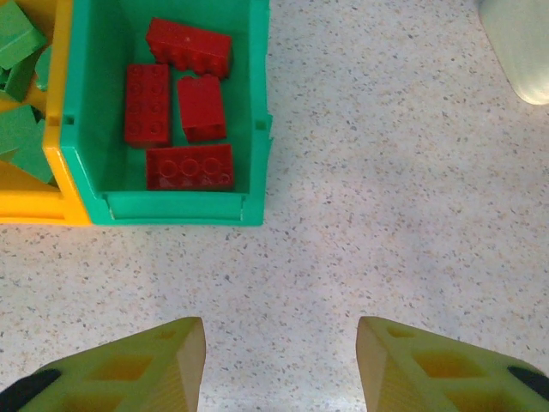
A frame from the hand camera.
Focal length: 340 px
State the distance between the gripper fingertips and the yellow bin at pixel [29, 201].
I'd put it at 21.4 centimeters.
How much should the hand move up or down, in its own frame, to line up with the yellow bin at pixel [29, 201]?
Go 2.1 centimeters down.
